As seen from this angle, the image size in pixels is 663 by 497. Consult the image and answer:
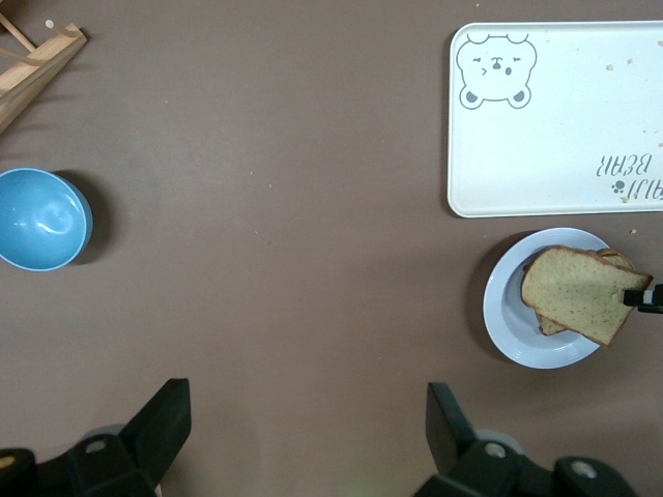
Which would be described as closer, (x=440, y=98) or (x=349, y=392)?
(x=440, y=98)

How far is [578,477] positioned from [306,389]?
22.68 inches

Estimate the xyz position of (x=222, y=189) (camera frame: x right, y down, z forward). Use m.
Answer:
(-0.161, -0.090, 0.574)

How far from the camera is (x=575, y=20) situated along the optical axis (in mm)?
559

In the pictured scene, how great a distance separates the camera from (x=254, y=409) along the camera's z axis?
2.090 feet

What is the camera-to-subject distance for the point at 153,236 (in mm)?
581

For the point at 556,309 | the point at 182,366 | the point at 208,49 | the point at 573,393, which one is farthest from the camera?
the point at 573,393

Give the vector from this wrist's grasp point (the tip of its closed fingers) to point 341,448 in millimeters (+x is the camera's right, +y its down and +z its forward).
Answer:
(21, 260, 494)

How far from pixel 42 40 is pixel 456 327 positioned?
2.331ft

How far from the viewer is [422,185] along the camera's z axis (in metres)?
0.590

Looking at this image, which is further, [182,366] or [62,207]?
[182,366]

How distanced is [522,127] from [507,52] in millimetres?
107

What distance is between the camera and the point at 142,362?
613mm

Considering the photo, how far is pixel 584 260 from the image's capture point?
552 millimetres

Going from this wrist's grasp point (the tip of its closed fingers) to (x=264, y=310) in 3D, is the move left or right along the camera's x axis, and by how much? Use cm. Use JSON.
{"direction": "left", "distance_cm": 9.6}

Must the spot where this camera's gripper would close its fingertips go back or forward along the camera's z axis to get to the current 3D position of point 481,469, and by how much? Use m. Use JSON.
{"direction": "back", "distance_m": 0.066}

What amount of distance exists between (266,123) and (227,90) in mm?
69

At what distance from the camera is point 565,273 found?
565 millimetres

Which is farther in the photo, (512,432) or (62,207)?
(512,432)

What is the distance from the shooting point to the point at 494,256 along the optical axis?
0.616m

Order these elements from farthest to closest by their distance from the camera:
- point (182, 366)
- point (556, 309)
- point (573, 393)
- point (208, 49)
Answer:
point (573, 393) → point (182, 366) → point (556, 309) → point (208, 49)

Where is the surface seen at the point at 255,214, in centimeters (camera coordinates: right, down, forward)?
(-11.5, -5.5, 58.3)

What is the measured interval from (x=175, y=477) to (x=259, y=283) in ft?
1.177

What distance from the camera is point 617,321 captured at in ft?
1.804

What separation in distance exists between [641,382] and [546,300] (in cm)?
26.9

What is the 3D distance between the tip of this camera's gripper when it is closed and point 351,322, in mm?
460

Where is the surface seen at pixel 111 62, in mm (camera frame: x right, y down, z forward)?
(-301, -257, 536)
